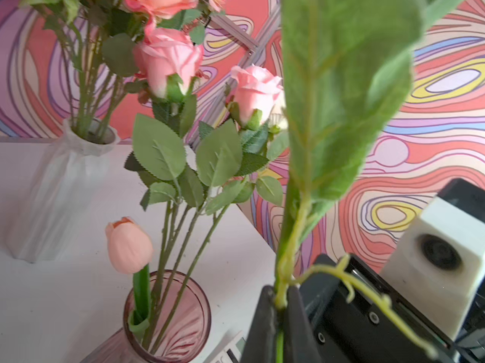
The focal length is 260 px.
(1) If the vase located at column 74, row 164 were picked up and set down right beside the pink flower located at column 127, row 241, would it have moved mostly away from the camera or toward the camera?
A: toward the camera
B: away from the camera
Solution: A
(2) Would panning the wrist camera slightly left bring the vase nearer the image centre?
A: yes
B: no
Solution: A
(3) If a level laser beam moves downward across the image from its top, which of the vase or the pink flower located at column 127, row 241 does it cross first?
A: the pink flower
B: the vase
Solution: B
